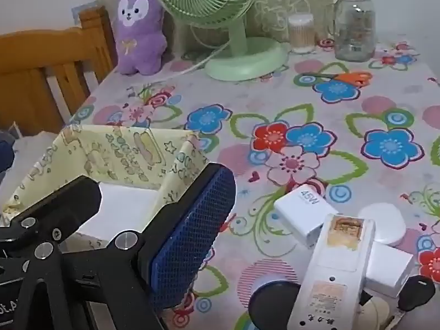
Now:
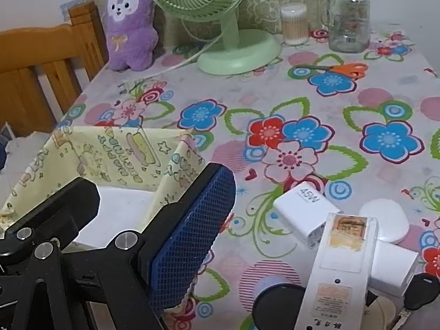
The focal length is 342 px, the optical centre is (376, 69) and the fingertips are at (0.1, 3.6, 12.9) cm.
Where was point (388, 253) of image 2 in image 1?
[383, 254]
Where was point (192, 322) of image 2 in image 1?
[191, 316]
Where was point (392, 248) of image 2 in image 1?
[388, 249]
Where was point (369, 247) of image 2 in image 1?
[365, 247]
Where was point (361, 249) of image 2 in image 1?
[357, 249]
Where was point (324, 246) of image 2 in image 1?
[321, 245]
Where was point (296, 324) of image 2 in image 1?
[290, 319]
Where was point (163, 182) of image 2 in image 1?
[168, 179]
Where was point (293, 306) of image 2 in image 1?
[288, 302]
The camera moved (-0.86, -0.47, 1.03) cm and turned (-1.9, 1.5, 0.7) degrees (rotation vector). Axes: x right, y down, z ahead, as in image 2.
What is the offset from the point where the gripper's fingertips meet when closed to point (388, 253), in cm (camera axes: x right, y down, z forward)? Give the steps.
Same point in image 1: (383, 254)
Lens distortion: large, but it has little effect on this depth
With the camera's turn undone = (383, 254) rotated by (1.9, -1.5, -0.7) degrees = (376, 240)
Parallax in y = 240 - 253 = -13 px
Pixels from centre = 240 - 69 = 171 px
Depth = (focal length · move down - pixels from centre · move ahead) / parallax = (342 · (-0.47) - 171 · 1.03) / (-13) = (-160.74 - 176.13) / (-13) = -336.87 / (-13) = 25.9 cm
Right of the camera ≈ 0.9 cm
Down from the camera ≈ 15.5 cm
Offset = (right, down, depth) - fingertips = (0.9, 15.5, 25.9) - (0.1, 3.6, 12.9) = (0.8, 11.9, 13.0) cm
Between the fingers? no
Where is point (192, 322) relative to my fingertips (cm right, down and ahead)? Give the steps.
Same point in image 1: (191, 316)
Lens distortion: too large to triangulate
Depth by eye ≈ 20.0 cm
Right of the camera ≈ -15.8 cm
Down from the camera ≈ 21.7 cm
Offset = (right, down, depth) - fingertips = (-15.8, 21.7, 20.0) - (0.1, 3.6, 12.9) = (-15.9, 18.1, 7.1) cm
Between the fingers? no
